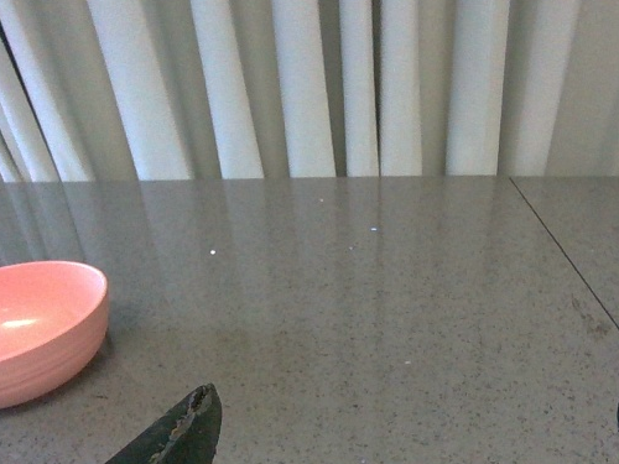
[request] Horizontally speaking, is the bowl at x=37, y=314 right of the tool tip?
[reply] No.
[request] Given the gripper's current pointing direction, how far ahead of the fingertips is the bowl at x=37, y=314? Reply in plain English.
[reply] Something like 0.243 meters.
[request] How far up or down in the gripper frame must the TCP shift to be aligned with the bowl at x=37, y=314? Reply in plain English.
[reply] Move the gripper 0.143 meters down.
